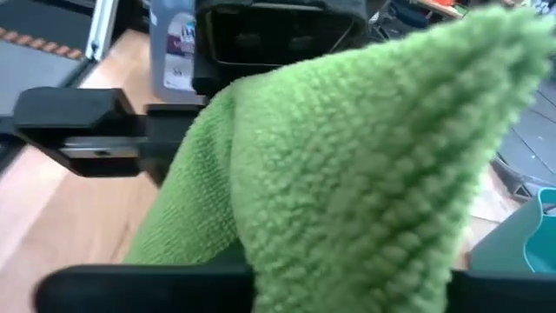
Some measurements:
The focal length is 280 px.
<question>Is the green towel near column 339, row 148 at a distance of less than 2 cm from the tips of the gripper fingers? Answer yes or no.</question>
<answer>no</answer>
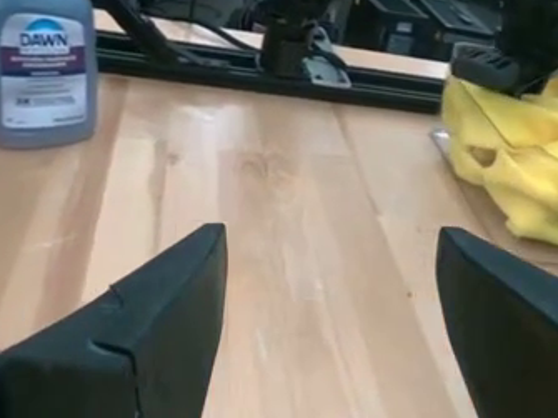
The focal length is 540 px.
<question>Is the spray bottle near column 32, row 7 at a distance of less than 71 cm from the tips of the gripper fingers? Answer yes or no.</question>
<answer>yes</answer>
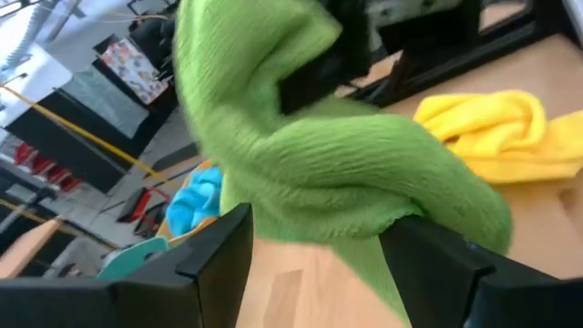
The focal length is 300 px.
<question>Is the yellow towel near column 516, row 148 at a distance of less than 60 cm from the tips of the gripper fingers? Answer yes or no.</question>
<answer>yes</answer>
